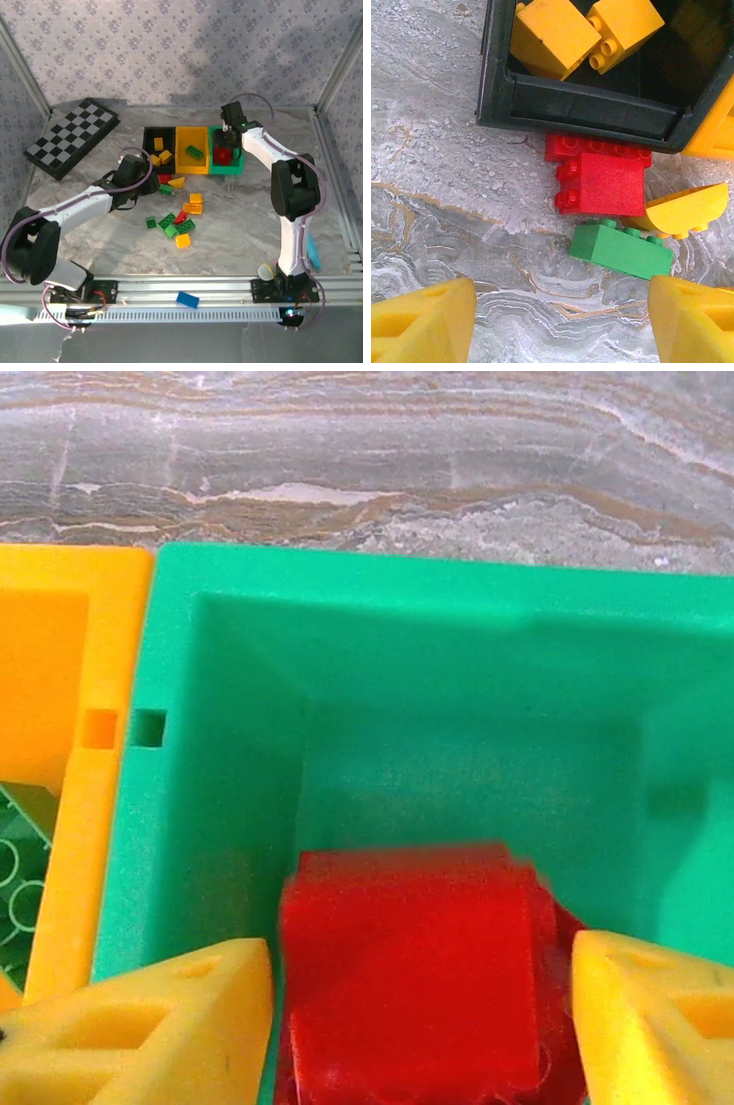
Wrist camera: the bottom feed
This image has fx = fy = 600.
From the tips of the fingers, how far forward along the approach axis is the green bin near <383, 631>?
1.8 inches.
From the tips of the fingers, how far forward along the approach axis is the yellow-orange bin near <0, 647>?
3.2 inches.
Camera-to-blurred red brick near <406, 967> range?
3.6 inches.
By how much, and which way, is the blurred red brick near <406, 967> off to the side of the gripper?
Left by 0.1 inches.
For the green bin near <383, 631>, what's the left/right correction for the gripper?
Left by 0.3 inches.
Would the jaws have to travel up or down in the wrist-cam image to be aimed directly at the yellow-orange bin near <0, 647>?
Up.
